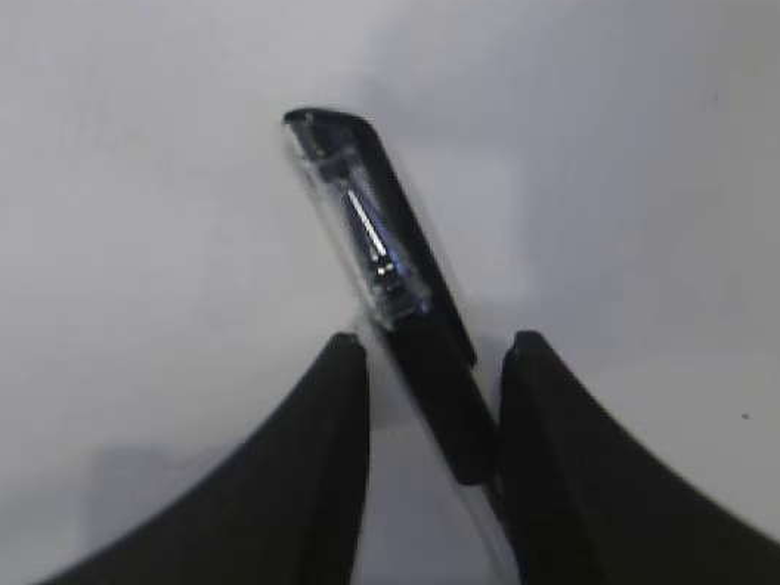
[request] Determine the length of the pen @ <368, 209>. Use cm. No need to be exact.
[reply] ~7 centimeters
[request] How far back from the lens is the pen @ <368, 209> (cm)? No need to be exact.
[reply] ~12 centimeters
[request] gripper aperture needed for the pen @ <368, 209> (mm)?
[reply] ~15 millimeters
